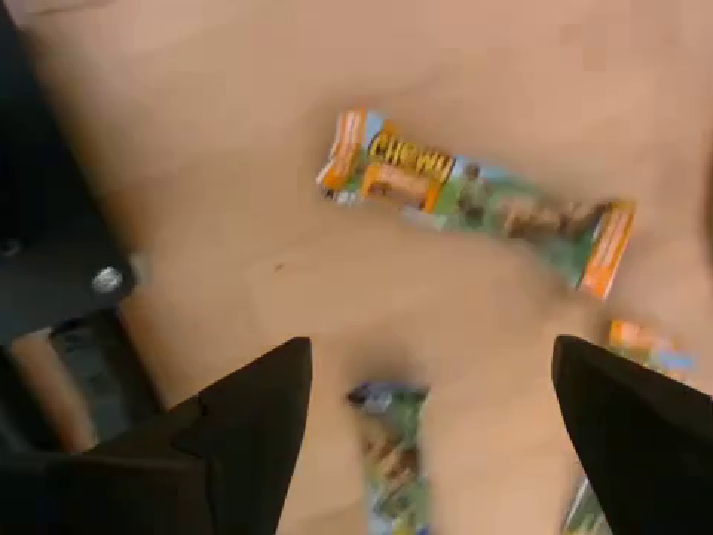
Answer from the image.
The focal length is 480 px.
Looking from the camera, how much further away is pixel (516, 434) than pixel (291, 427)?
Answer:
About 0.157 m
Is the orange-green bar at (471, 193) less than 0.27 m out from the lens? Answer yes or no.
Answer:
Yes
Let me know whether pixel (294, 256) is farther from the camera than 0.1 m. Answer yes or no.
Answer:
Yes
